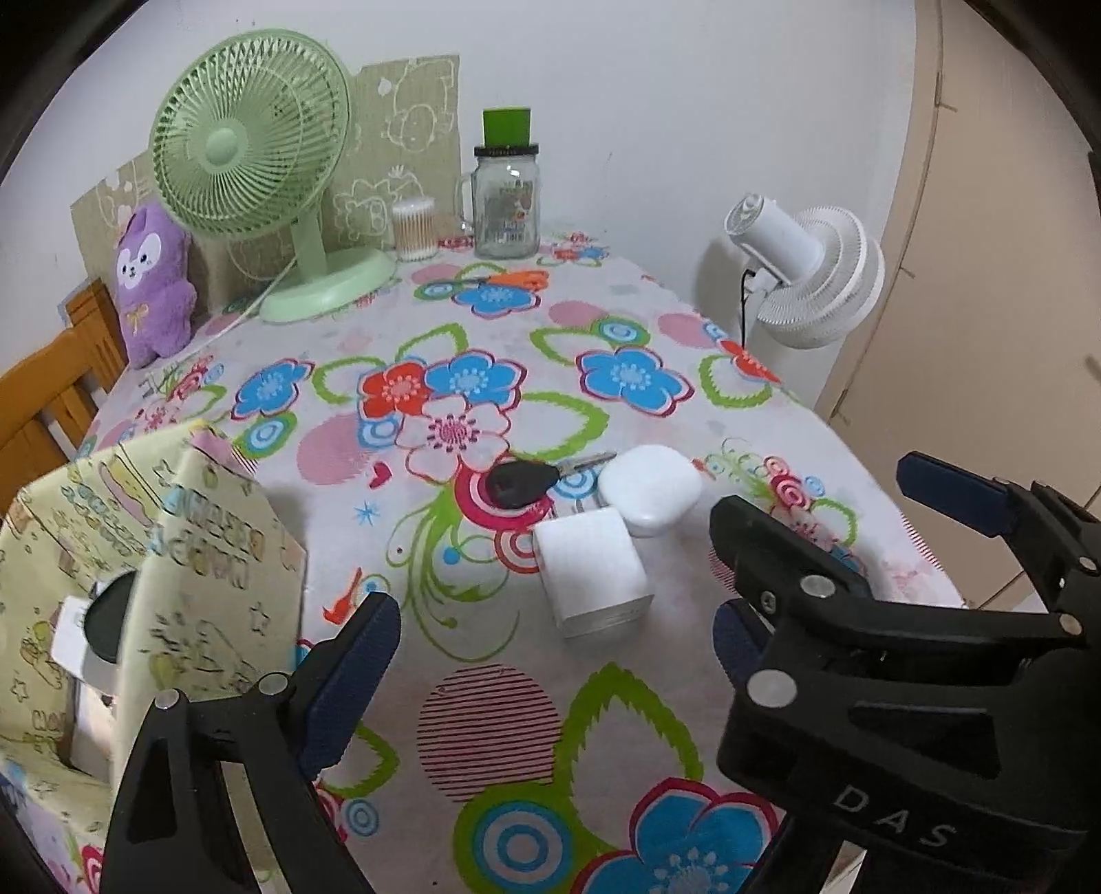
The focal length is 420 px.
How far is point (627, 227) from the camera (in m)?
0.606
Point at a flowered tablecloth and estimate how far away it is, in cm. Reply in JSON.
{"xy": [482, 695], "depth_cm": 15.2}
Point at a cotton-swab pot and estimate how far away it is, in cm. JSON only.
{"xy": [413, 230], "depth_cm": 42.6}
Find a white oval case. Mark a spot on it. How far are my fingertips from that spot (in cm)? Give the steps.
Where the fingertips would meet: pixel (554, 590), depth ~ 13.1 cm
White oval case: pixel (650, 488), depth ~ 20.3 cm
Forward = object depth - fingertip depth = 20.3 - 13.1 = 7.2 cm
Right of the fingertips ~ 4.7 cm
Down from the fingertips ~ -3.1 cm
Distance = sqrt(forward**2 + right**2 + down**2) = sqrt(7.2**2 + 4.7**2 + (-3.1)**2) = 9.1 cm
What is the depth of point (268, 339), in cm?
34.3
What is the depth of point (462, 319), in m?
0.344
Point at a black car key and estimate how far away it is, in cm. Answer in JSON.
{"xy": [519, 481], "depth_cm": 22.3}
